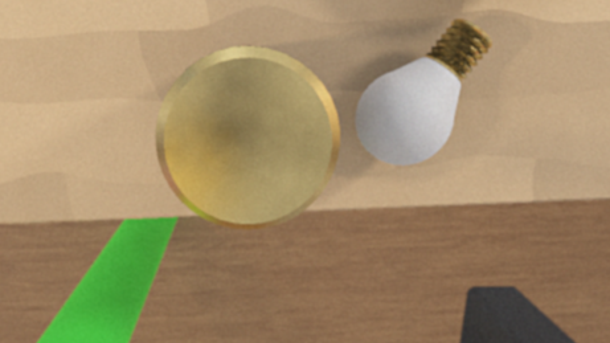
Of the bulb at pixel (420, 98) and point (556, 288), the camera is farther from point (556, 288).
From the can at pixel (248, 138) to point (15, 335) it is 115.4 cm.
By my estimate, the can at pixel (248, 138) is 18.2 cm from the camera.
Point (491, 207) has a depth from the camera of 111.0 cm.
